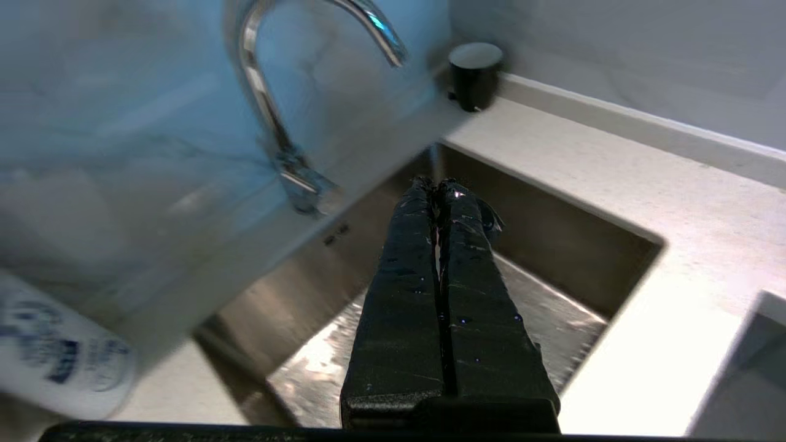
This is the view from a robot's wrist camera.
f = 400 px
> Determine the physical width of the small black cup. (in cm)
8.4 centimetres
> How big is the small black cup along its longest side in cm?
11.8 centimetres
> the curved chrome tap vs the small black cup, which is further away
the small black cup
